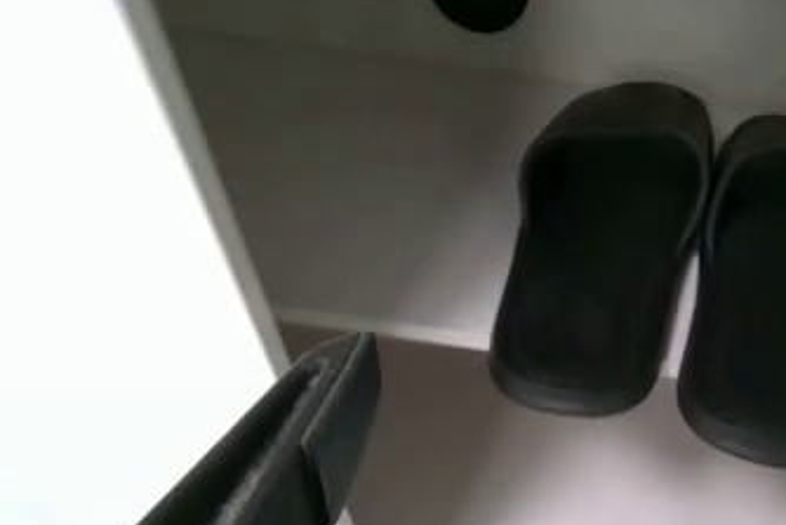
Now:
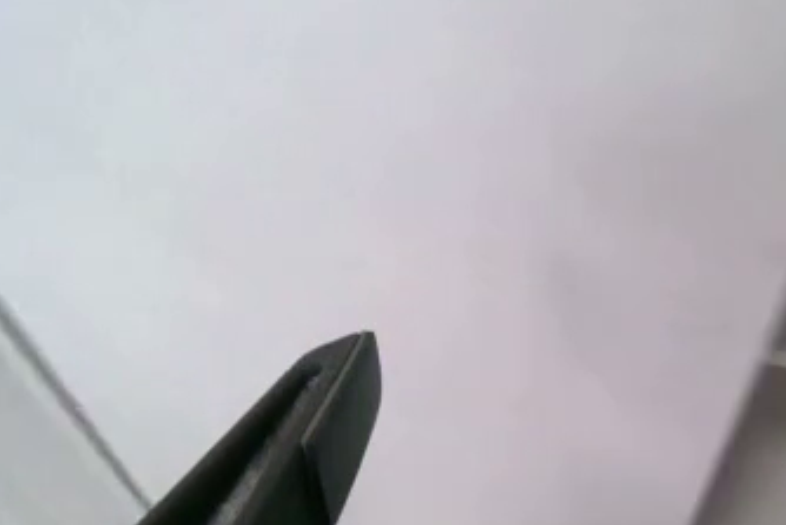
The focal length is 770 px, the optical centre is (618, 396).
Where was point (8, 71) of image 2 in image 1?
out of view
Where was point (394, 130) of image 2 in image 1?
out of view
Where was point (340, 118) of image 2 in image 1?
out of view
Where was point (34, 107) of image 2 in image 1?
out of view
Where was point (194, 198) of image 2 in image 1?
out of view
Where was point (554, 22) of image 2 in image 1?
out of view
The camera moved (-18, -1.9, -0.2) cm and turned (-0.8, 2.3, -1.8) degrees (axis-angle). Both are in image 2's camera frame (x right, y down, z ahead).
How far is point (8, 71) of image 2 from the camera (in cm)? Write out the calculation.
Match in image 1: out of view, so can't triangulate
Depth by eye ≈ 18.1 cm
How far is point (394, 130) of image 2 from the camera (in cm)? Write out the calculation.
Match in image 1: out of view, so can't triangulate
Depth by eye ≈ 18.5 cm
